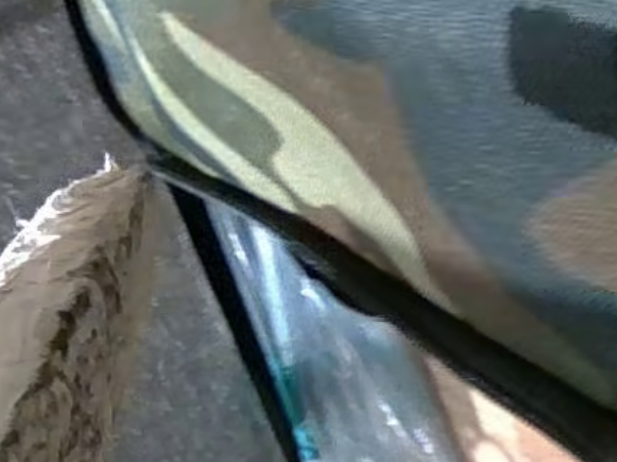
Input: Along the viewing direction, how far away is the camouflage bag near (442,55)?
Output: About 18.0 cm
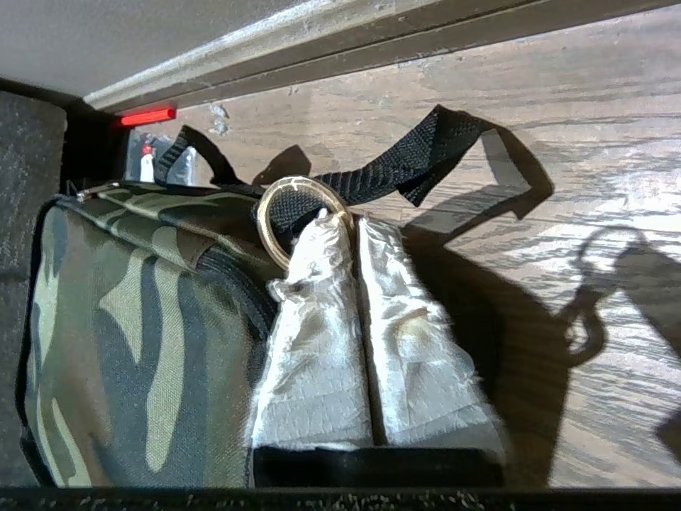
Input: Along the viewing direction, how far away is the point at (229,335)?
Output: About 14.8 cm
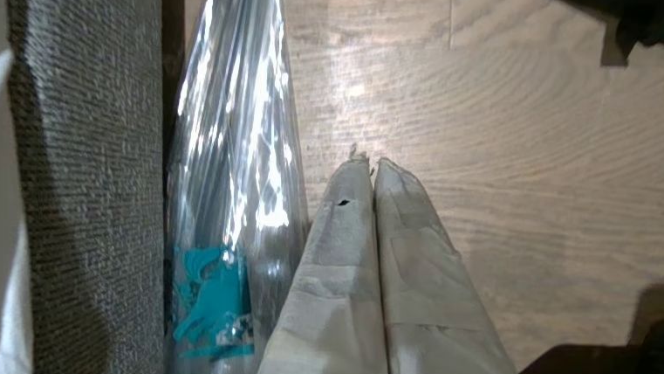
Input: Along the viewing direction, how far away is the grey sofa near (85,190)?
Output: About 30.1 cm
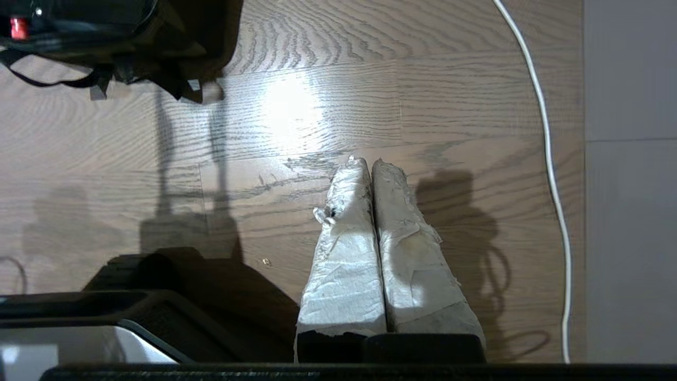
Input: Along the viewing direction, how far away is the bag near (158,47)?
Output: About 41.6 cm
